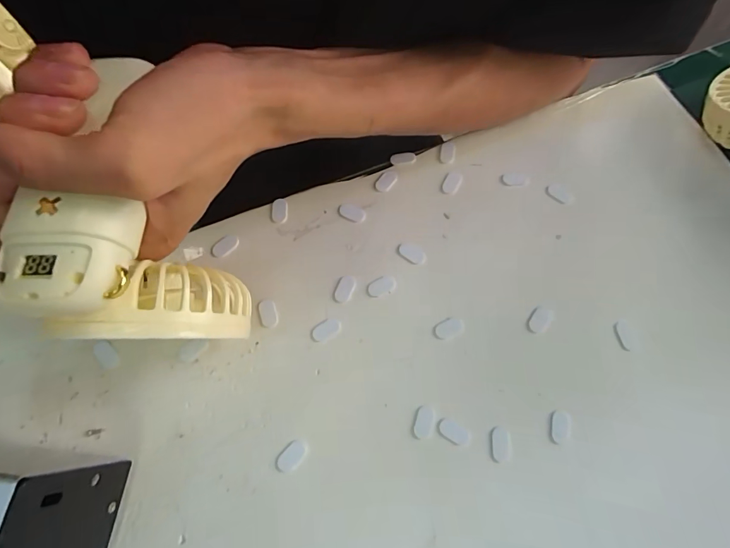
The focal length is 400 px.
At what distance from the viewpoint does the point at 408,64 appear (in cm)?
21.1

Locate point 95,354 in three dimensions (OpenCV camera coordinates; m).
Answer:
(-0.161, 0.048, 0.237)

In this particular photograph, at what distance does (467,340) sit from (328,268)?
0.323 ft

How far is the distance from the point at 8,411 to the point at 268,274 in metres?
0.16

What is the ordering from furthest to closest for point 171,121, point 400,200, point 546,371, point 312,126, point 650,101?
point 650,101 → point 400,200 → point 546,371 → point 312,126 → point 171,121

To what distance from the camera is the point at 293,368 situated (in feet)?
0.78

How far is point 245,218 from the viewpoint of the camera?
0.879 ft

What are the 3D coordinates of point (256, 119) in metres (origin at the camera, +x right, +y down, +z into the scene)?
(-0.045, -0.064, 0.163)

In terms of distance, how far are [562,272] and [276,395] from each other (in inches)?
7.77

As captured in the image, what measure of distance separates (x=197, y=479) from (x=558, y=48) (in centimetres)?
31.7

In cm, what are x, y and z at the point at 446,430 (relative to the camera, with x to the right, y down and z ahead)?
(4.6, 8.9, 22.5)

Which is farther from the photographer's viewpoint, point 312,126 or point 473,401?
point 473,401

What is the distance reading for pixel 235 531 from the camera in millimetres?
213

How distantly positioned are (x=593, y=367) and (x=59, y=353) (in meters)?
0.32

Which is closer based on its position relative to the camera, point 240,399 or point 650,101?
point 240,399

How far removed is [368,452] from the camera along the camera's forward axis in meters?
0.22

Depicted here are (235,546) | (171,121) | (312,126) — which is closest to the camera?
(171,121)

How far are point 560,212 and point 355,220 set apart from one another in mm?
142

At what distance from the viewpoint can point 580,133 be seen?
0.963 ft

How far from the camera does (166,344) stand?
0.787 feet

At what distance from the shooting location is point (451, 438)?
224 millimetres

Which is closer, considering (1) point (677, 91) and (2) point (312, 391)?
(2) point (312, 391)

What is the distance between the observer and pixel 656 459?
0.47 metres
